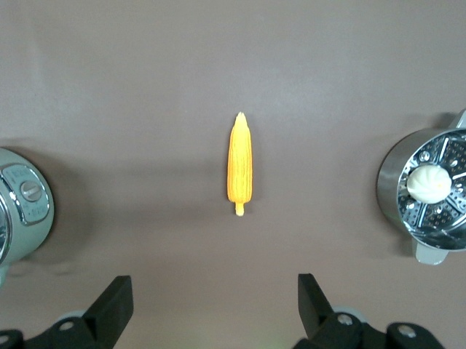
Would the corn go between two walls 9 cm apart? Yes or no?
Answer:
Yes.
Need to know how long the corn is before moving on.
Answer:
21.2 cm.
